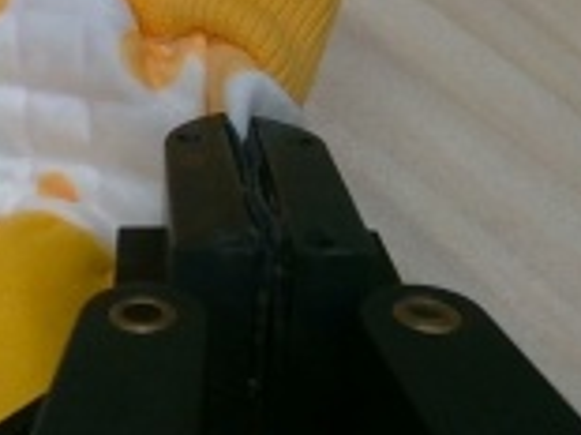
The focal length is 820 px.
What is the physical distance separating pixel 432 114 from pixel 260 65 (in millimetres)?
57

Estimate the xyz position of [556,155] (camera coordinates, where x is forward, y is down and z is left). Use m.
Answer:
(0.149, -0.011, -0.045)

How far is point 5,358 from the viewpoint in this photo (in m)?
0.087

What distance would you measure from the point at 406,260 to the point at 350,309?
6.4 centimetres

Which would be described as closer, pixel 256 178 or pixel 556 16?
pixel 256 178

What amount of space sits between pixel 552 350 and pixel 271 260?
0.077 m

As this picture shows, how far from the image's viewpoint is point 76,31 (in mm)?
93

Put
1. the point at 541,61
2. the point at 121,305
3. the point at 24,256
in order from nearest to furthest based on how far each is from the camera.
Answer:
the point at 121,305, the point at 24,256, the point at 541,61

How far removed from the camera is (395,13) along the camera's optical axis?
15.1 centimetres

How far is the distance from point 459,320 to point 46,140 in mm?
54

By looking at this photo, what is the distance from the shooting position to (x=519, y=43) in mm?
153

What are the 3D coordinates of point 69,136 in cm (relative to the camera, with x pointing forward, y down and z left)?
(9.7, -1.0, 2.7)

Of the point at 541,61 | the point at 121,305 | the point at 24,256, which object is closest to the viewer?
the point at 121,305

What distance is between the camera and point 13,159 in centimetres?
10.0

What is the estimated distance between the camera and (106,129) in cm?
9.7

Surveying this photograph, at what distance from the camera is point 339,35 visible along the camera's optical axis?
0.148 m

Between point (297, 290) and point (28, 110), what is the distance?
4.3 cm

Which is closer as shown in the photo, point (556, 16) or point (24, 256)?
point (24, 256)

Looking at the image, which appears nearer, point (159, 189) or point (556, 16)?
point (159, 189)

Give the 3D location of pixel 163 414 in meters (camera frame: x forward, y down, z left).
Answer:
(0.059, 0.014, 0.009)

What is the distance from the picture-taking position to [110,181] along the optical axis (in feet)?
0.324

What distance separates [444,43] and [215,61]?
6.7cm

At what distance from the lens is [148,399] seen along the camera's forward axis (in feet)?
0.198
